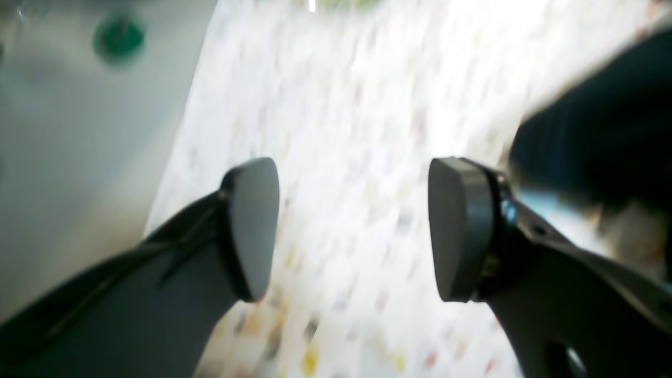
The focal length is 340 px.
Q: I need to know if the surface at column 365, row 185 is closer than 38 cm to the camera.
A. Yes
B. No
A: A
